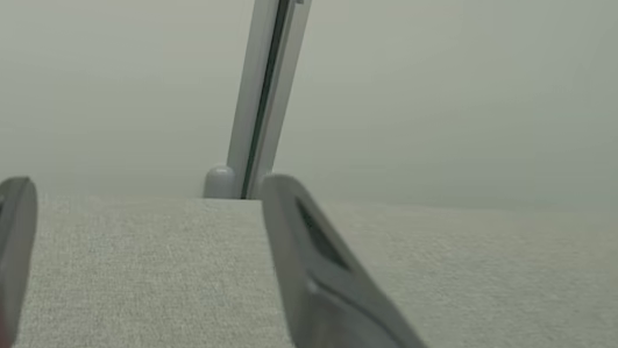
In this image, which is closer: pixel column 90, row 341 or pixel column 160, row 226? Pixel column 90, row 341 is nearer.
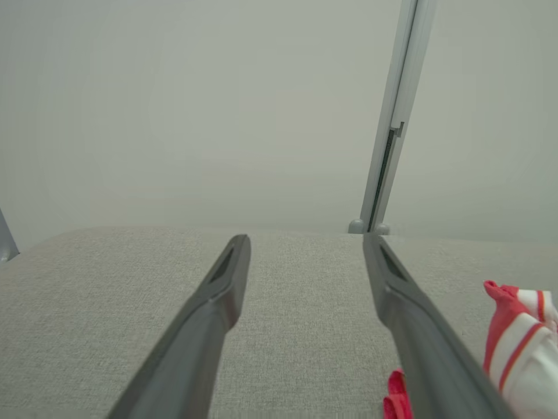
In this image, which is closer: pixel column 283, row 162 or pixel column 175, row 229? Pixel column 175, row 229 is nearer.
